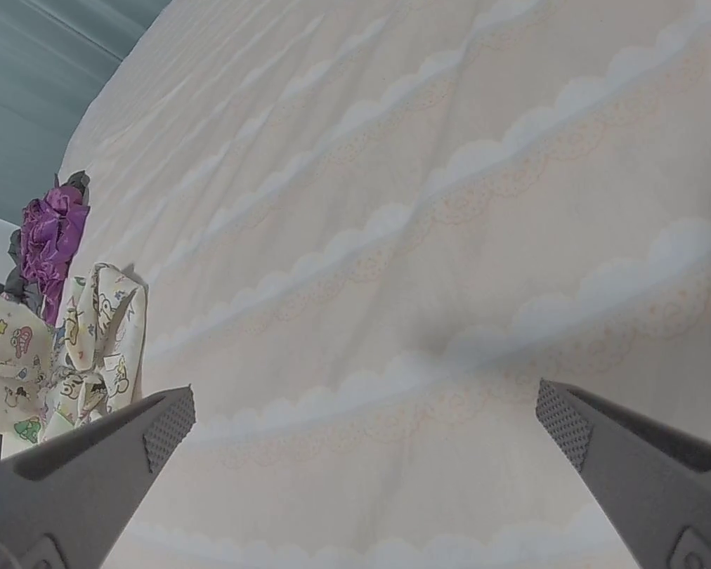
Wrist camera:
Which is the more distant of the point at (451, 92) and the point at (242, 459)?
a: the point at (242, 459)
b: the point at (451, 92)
a
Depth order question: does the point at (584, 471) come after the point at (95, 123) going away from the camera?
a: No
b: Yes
a
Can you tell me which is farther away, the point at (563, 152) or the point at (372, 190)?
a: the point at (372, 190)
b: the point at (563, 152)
a
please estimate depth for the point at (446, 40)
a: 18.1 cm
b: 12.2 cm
a
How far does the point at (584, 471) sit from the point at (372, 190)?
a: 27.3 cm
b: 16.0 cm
b
